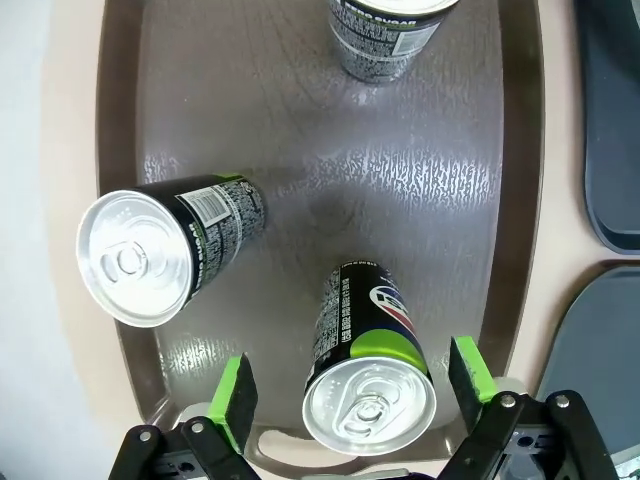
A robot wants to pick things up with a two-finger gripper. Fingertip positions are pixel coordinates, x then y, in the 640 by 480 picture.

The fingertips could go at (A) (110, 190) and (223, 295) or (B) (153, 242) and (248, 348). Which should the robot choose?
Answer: A

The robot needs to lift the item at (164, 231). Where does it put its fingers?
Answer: [[125, 165], [207, 313]]

